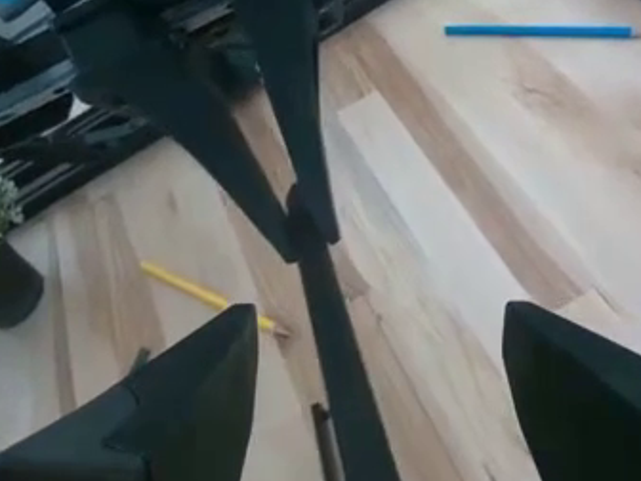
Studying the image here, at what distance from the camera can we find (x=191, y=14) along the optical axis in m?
0.177

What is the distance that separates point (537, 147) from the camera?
0.479 m

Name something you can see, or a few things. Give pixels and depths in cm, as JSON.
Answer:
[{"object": "blue pencil", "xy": [542, 31], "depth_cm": 53.0}]

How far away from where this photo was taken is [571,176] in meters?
0.455

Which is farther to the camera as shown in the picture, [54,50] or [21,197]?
[21,197]

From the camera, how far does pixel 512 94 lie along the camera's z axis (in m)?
0.513

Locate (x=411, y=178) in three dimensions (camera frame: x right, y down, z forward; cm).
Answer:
(7.5, -5.1, 50.8)

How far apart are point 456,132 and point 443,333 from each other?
0.580 ft

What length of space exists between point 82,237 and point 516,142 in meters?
0.421

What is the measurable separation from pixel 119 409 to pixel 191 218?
1.703 feet

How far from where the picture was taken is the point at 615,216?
1.400 feet

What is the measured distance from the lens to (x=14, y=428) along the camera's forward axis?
0.528m

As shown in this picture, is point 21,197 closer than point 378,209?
No

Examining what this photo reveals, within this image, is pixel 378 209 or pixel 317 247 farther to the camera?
pixel 378 209

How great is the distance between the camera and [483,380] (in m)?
0.405

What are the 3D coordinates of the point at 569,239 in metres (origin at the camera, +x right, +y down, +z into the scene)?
(0.174, -0.001, 0.431)

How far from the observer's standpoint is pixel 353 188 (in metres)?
0.524

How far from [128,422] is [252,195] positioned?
12.4 centimetres
